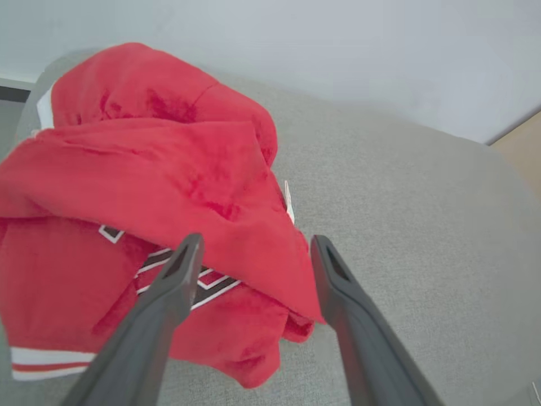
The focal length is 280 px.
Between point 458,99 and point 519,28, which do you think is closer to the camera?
point 519,28

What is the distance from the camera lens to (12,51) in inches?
20.20

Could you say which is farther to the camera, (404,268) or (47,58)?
(47,58)

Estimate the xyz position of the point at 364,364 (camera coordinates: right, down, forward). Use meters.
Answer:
(0.022, 0.038, 0.063)

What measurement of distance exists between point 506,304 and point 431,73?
55.7 cm

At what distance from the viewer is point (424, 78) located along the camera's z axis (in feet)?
2.264

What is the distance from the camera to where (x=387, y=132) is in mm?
460

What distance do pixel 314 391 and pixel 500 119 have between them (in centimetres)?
97.8

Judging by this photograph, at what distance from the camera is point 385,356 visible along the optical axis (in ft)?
0.206

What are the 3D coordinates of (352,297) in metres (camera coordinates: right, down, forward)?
(0.024, 0.028, 0.080)

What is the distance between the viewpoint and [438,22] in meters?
0.583

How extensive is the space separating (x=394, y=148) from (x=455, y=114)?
0.480m

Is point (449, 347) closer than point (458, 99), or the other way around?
point (449, 347)

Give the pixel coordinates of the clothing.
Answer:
[142, 163]

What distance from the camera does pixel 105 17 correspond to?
498mm

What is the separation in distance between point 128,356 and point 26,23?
690 mm

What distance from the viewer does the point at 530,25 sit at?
601mm

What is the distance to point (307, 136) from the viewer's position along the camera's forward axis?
1.263ft
